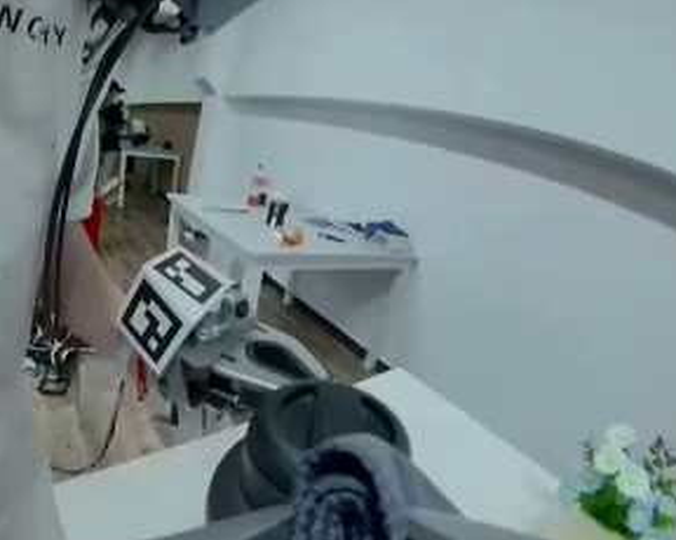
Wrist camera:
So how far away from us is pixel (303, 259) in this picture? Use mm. 1369 millimeters.
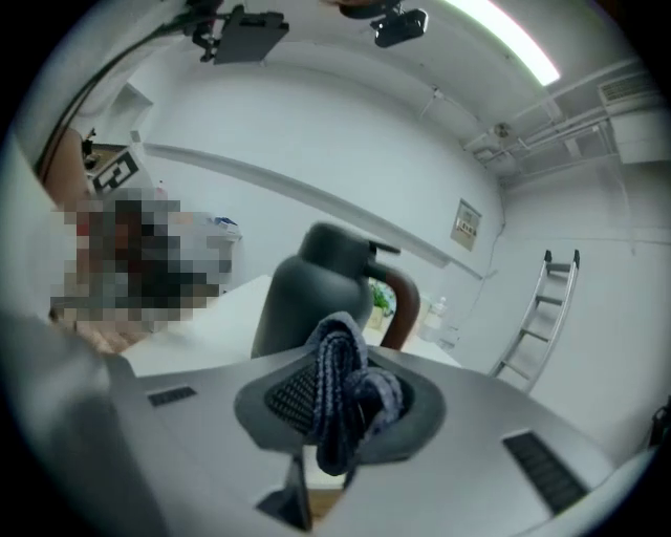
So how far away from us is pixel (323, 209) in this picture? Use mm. 1616 millimeters.
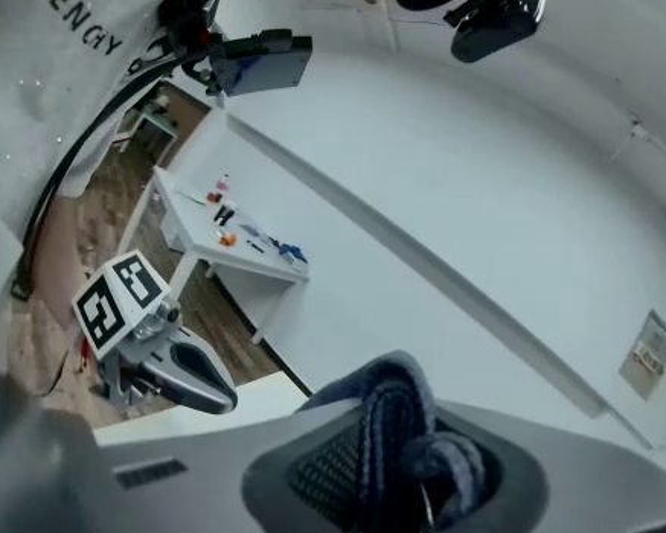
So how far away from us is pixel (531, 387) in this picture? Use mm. 1025 millimeters.
